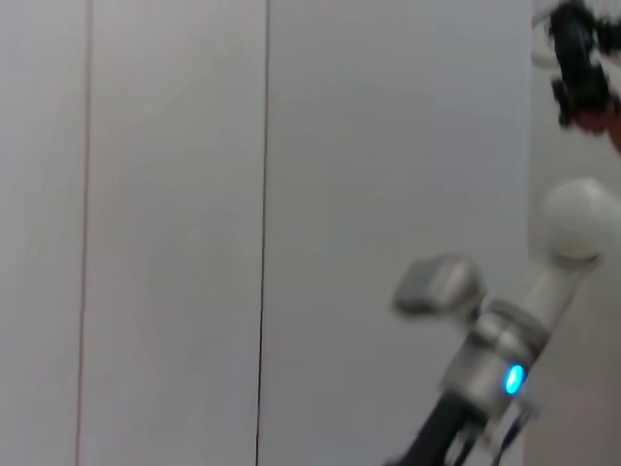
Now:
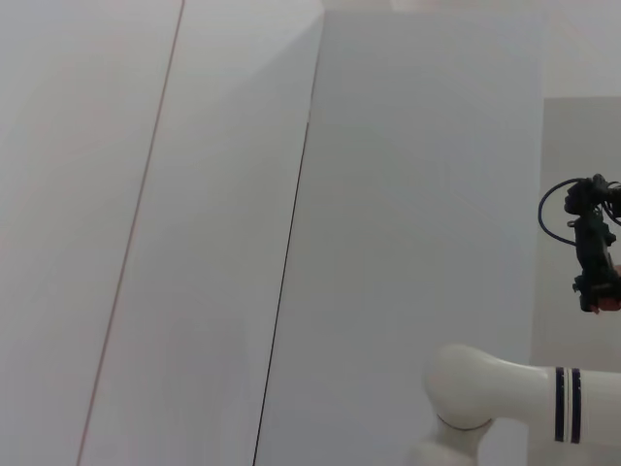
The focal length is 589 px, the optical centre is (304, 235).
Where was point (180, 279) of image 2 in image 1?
[153, 210]
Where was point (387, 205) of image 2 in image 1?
[367, 91]
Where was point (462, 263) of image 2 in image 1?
[451, 147]
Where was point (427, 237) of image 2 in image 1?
[412, 122]
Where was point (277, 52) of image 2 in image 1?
out of view
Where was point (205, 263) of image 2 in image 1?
[177, 187]
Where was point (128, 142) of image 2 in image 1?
[63, 71]
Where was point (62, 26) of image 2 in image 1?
out of view
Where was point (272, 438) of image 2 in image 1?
[273, 342]
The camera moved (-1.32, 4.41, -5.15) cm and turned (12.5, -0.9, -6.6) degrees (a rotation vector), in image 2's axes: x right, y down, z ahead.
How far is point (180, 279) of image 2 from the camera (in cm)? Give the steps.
Same point in image 1: (153, 210)
Lens distortion: small
Without the rotation = (153, 210) rotated by (-12.5, 0.9, 6.6) degrees = (158, 322)
Disparity in y = 322 - 279 = 43 px
Pixels from centre = 322 - 235 = 87 px
Depth = (focal length * move down - pixels from centre * move ahead) / disparity = (589 * 4.41 - 87 * (-5.15)) / 43 = (2597.49 - (-448.05)) / 43 = 3045.54 / 43 = 70.8 cm
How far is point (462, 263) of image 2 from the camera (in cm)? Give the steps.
Same point in image 1: (451, 147)
Lens distortion: small
Without the rotation = (451, 147) rotated by (-12.5, 0.9, 6.6) degrees = (462, 294)
Disparity in y = 294 - 263 = 31 px
Pixels from centre = 294 - 235 = 59 px
Depth = (focal length * move down - pixels from centre * move ahead) / disparity = (589 * 4.41 - 59 * (-5.15)) / 31 = (2597.49 - (-303.85)) / 31 = 2901.34 / 31 = 93.6 cm
